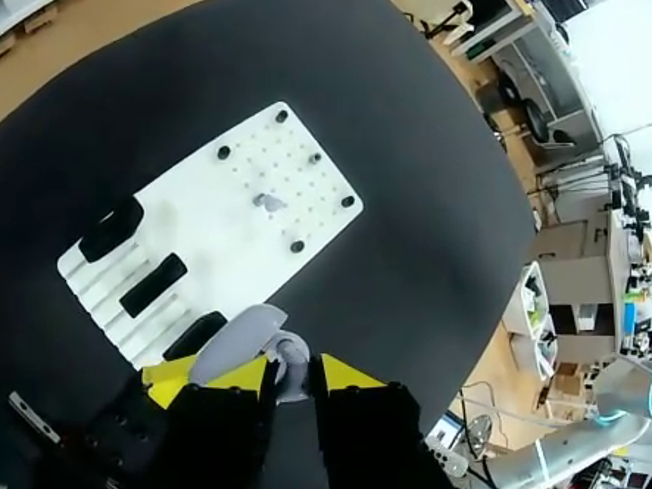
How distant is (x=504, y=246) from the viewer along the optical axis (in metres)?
0.506

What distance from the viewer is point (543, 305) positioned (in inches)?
59.34

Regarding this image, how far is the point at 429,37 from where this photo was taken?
124.1 cm

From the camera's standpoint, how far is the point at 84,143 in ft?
0.759

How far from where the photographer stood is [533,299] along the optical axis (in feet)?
4.784

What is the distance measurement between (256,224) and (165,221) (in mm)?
89

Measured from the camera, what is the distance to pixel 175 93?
0.280m

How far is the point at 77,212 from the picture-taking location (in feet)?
0.739

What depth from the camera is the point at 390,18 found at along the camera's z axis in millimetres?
459

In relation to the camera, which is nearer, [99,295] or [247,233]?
[99,295]

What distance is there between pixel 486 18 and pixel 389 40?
2010 mm

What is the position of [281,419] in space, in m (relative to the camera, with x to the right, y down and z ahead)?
(-0.045, 0.188, 0.295)

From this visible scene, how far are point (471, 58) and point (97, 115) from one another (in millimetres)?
2510

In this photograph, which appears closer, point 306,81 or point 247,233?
point 247,233

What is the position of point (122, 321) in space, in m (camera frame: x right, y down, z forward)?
(-0.181, 0.070, 0.230)

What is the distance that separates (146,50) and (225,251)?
25.9 cm

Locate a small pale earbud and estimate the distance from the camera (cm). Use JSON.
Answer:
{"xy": [292, 352], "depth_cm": 11.2}

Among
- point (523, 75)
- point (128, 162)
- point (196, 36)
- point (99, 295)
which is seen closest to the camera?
point (99, 295)
